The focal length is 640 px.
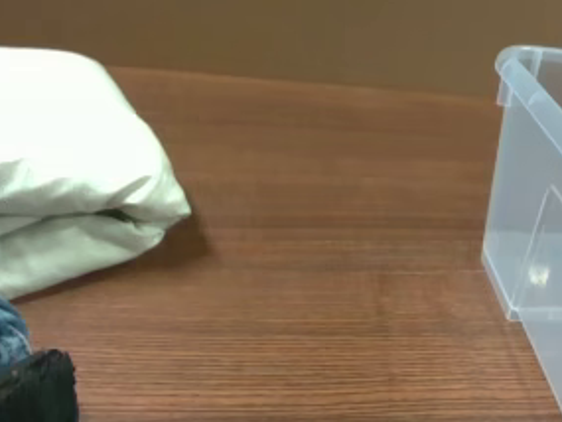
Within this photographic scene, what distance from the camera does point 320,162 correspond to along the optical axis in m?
0.495

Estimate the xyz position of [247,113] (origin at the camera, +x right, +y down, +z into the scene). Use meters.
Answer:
(-0.027, -0.084, 0.556)

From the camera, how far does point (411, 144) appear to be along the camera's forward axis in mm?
530

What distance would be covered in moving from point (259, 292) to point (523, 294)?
0.482 ft

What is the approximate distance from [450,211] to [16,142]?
27.6 centimetres

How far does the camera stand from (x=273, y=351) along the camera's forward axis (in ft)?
1.104

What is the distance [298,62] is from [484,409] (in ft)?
1.279

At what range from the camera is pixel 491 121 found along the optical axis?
22.87 inches

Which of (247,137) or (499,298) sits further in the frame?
(247,137)

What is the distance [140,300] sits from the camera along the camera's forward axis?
1.194ft

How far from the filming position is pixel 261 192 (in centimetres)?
45.6

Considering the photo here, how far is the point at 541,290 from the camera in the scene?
31.2 cm

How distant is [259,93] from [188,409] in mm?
342

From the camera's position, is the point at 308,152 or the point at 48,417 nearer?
the point at 48,417

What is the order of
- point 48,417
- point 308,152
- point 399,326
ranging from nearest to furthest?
point 48,417 → point 399,326 → point 308,152

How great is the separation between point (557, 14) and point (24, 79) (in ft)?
1.503

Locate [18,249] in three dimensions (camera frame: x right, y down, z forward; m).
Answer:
(-0.131, 0.018, 0.356)

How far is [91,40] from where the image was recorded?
1.970ft

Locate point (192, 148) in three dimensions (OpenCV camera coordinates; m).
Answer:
(-0.065, -0.048, 0.498)

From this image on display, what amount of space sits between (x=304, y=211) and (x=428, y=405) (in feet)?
0.553

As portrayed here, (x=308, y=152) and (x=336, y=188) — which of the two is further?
(x=308, y=152)

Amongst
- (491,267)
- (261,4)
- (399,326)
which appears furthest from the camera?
(261,4)

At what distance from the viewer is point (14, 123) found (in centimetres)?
38.3
